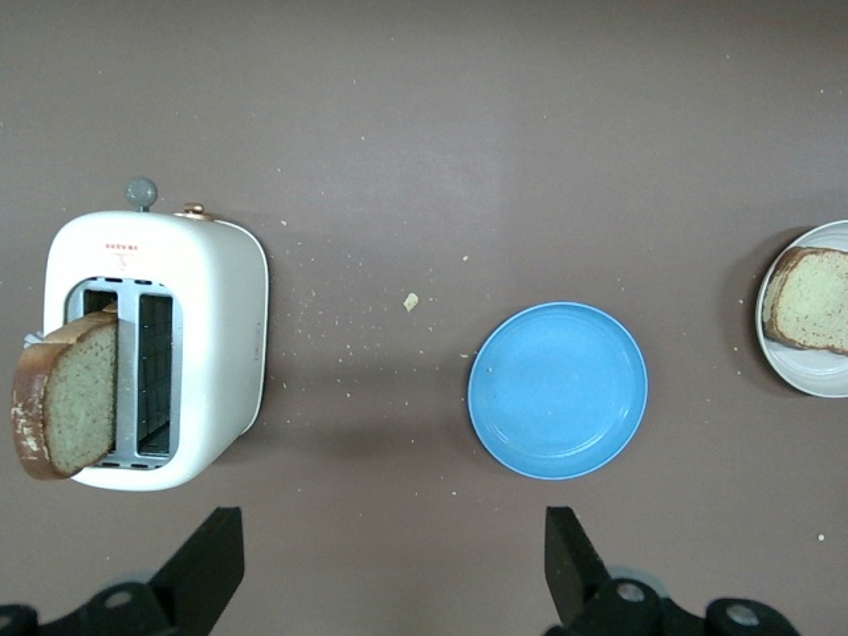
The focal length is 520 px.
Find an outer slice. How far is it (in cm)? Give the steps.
Pixel: (62, 387)
Edges: (61, 478), (65, 325)
Apparent span = √((65 − 61)² + (478 − 325)²) = 153 px
Actual span ≈ 10.4 cm
Depth = focal length × actual span / apparent span = 520 × 10.4 / 153 = 35.3 cm
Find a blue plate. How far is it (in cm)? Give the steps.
Pixel: (558, 384)
Edges: (493, 455), (622, 327)
Apparent span = √((622 − 493)² + (455 − 327)²) = 182 px
Actual span ≈ 19.8 cm
Depth = focal length × actual span / apparent span = 520 × 19.8 / 182 = 56.6 cm
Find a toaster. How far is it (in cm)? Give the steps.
Pixel: (183, 274)
Edges: (149, 490), (159, 214)
Apparent span = √((159 − 149)² + (490 − 214)²) = 276 px
Actual span ≈ 21.6 cm
Depth = focal length × actual span / apparent span = 520 × 21.6 / 276 = 40.7 cm
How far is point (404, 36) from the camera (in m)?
0.526
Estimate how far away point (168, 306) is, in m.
0.430
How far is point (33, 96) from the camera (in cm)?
51.5
